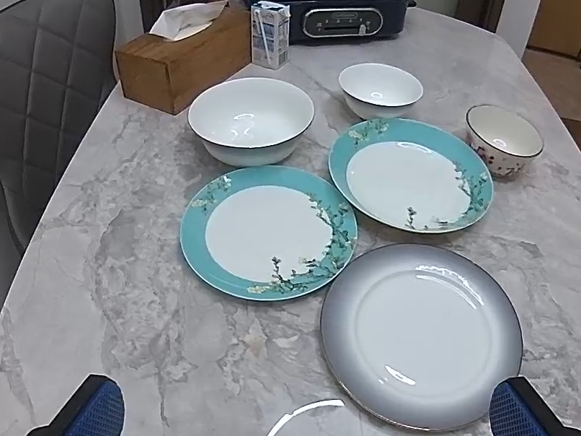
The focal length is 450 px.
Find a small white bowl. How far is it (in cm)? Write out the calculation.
Pixel: (249, 122)
Edges: (191, 127), (314, 115)
Apparent size = sqrt((314 - 191)^2 + (127 - 115)^2) = 124 px
Actual size: about 15.6 cm
Depth = focal length * actual size / apparent size = 450 * 15.6 / 124 = 56.6 cm
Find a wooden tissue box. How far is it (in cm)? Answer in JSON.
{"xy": [161, 73], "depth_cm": 57.4}
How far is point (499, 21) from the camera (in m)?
1.70
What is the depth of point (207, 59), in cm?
62.7
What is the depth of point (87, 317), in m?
0.41
